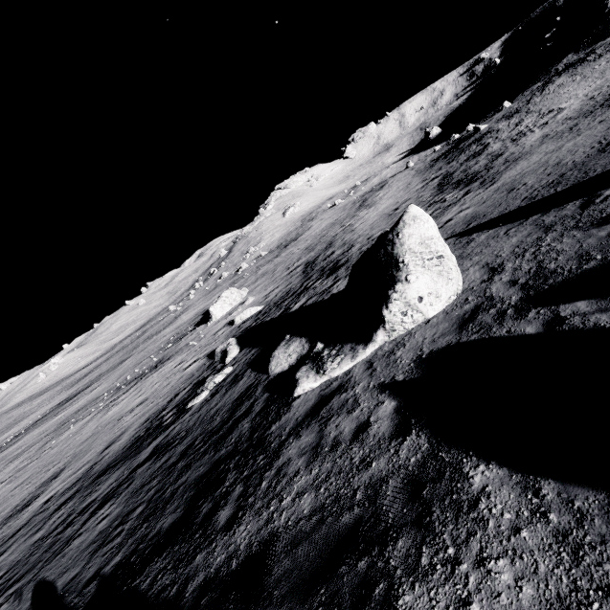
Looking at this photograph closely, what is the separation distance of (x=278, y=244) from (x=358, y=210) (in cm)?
3254

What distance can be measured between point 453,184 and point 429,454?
94.6 feet

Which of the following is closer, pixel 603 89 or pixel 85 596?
pixel 85 596

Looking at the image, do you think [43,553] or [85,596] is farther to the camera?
[43,553]

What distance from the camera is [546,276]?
708cm

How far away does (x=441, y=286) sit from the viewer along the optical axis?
861cm

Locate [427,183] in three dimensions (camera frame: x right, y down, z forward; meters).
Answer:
(14.69, -14.61, 36.83)

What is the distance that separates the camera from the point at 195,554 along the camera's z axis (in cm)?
624

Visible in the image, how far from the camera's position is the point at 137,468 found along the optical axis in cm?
1294

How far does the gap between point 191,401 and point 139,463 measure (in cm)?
356

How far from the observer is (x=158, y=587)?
20.1ft

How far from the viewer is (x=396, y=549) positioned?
3.78 m

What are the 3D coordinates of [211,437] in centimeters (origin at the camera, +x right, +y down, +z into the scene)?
(-342, 480, 1112)

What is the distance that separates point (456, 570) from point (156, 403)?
21545 mm

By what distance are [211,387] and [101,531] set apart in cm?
721

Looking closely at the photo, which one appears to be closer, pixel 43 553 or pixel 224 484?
pixel 224 484

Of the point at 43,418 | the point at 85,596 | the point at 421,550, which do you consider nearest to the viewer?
the point at 421,550

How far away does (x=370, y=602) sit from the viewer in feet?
11.2

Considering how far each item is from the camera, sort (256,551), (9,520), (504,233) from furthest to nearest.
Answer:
(9,520) > (504,233) > (256,551)

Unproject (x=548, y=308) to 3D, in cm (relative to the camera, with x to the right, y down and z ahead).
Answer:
(482, 7, 609)

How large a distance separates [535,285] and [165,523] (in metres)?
10.9

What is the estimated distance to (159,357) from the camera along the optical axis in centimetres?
3564

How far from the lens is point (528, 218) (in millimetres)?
10592
